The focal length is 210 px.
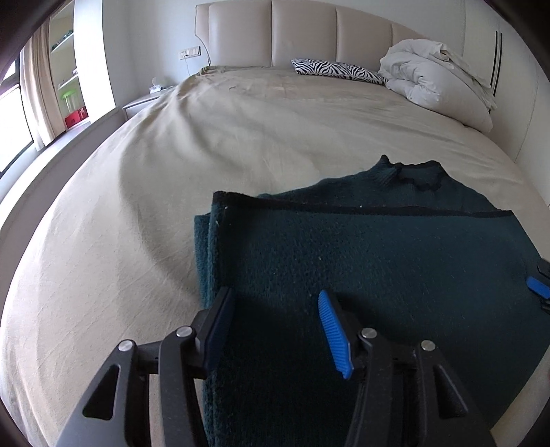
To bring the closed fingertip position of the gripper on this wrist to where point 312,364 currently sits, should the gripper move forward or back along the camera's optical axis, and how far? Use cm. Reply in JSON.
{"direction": "back", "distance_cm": 3.4}

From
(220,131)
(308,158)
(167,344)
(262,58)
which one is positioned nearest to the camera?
(167,344)

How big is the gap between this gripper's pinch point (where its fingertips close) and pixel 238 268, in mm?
28

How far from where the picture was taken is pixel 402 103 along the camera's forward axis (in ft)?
2.21

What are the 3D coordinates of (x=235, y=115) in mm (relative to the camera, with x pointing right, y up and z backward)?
(-80, 245, -367)

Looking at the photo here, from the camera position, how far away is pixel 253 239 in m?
0.15

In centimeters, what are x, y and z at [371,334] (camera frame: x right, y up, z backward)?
(3.9, -3.9, -7.2)

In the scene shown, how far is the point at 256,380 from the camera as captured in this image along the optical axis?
0.09 meters

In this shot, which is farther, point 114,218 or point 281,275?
point 114,218

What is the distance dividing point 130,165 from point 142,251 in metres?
0.17

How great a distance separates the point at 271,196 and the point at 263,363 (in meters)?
0.14

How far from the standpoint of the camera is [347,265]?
0.446 ft

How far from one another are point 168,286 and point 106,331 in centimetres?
6.2

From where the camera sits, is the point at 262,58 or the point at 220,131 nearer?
the point at 220,131

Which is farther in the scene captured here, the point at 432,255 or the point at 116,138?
the point at 116,138

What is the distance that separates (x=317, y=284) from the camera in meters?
0.13

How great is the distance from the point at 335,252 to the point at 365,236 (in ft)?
0.10

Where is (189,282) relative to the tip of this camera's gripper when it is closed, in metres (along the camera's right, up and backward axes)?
(-0.059, 0.004, -0.004)

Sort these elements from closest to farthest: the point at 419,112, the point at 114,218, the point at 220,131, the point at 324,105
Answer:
the point at 114,218
the point at 220,131
the point at 324,105
the point at 419,112

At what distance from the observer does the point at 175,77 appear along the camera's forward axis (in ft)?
4.21

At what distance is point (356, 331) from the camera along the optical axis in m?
0.08

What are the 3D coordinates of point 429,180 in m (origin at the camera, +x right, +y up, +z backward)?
(0.197, 0.073, -0.208)

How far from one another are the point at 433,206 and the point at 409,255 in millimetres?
97

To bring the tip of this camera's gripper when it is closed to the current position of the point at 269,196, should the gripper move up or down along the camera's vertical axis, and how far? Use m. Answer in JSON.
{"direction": "up", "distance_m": 0.072}

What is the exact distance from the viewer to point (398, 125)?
41.6 centimetres

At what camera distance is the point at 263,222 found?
0.516ft

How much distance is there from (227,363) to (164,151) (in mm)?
286
